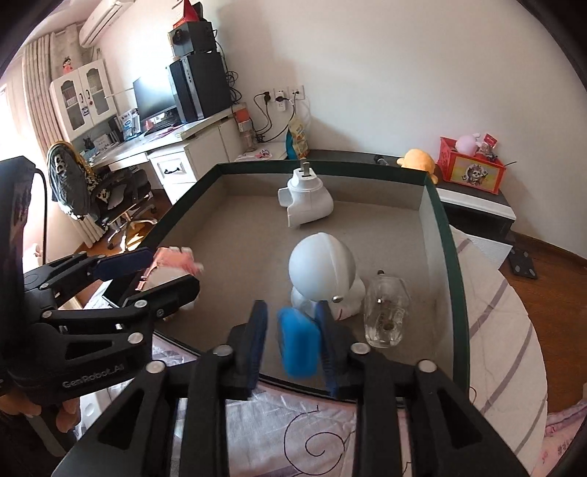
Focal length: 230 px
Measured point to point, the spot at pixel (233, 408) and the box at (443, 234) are 21.5 cm apart.
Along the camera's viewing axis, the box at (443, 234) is 15.7 cm out.
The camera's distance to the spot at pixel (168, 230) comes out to 22.9 cm.
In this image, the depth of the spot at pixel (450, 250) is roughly 14.0 cm.
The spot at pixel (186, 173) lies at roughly 94.6 cm from the camera.
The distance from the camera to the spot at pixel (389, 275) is 19.3 cm.
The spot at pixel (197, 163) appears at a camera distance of 93.8 cm.
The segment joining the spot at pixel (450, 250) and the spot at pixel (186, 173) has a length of 107.4 cm.
